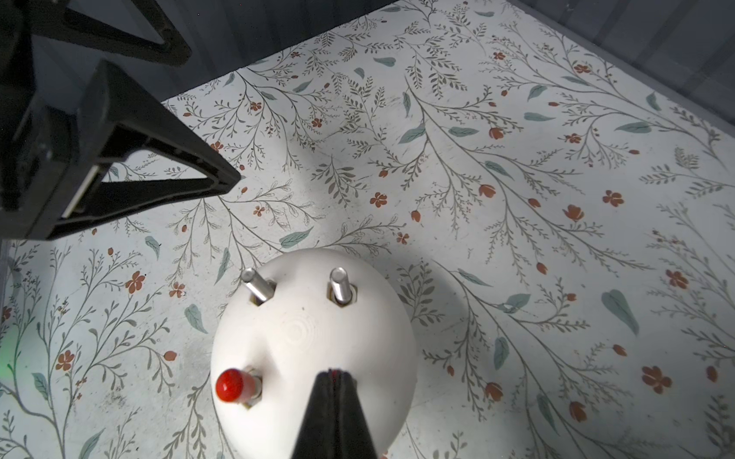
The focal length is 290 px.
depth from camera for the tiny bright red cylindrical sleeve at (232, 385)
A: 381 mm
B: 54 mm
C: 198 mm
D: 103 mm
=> D: 103 mm
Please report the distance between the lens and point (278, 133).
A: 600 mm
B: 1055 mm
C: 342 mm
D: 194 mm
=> C: 342 mm
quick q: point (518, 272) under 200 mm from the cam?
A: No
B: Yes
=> A: No
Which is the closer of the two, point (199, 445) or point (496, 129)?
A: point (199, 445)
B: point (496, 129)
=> A: point (199, 445)
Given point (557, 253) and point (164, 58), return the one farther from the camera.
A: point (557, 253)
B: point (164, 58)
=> A: point (557, 253)
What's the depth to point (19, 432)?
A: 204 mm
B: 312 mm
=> A: 204 mm
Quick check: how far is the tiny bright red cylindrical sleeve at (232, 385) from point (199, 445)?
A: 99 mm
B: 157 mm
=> B: 157 mm
